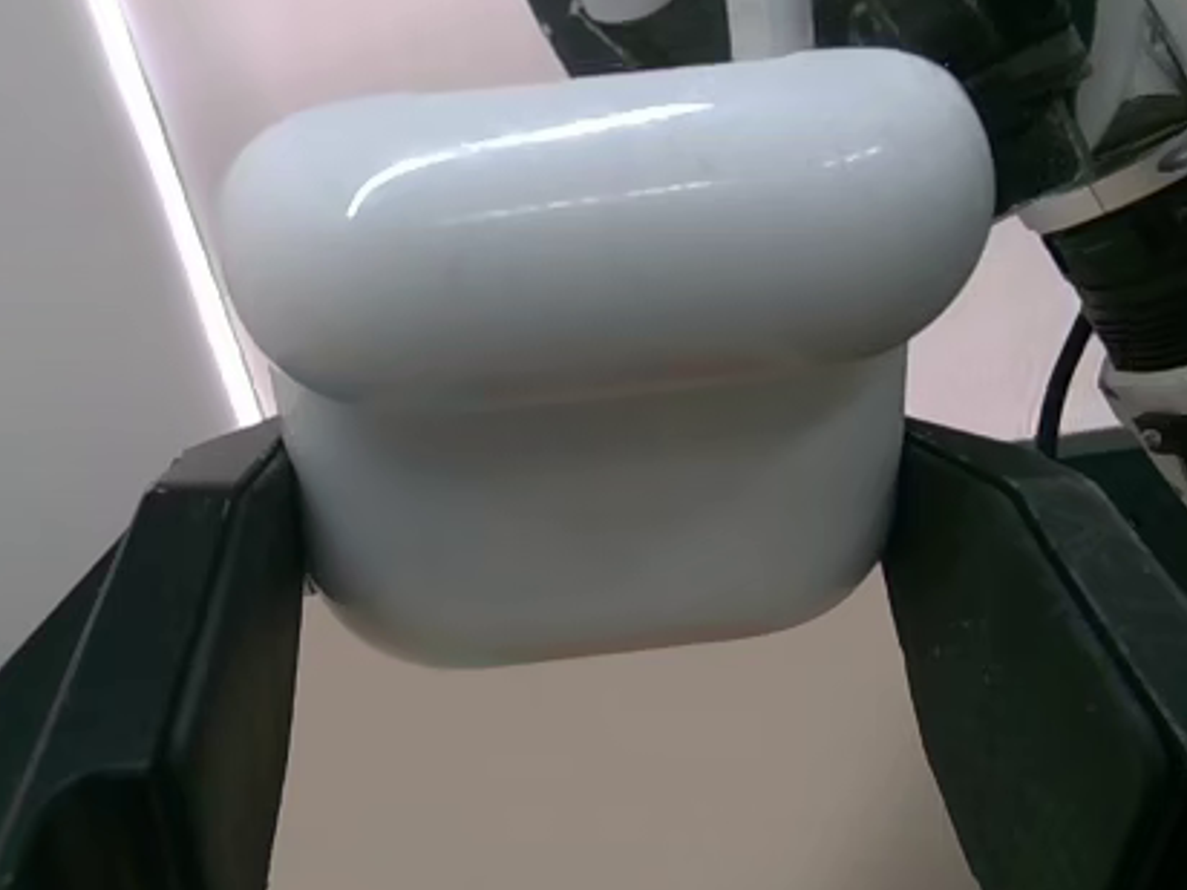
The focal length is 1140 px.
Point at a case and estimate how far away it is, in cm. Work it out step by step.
Position in the image: (612, 358)
Endpoints: (282, 398), (923, 329)
Size in pixels = √((923 − 282)² + (398 − 329)²) = 645 px
Real size ≈ 4.5 cm
Depth = focal length × real size ÷ size in pixels = 1140 × 4.5 ÷ 645 = 8.0 cm
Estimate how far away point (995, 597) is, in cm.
7.6
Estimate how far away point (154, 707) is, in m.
0.062
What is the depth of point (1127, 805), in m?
0.061
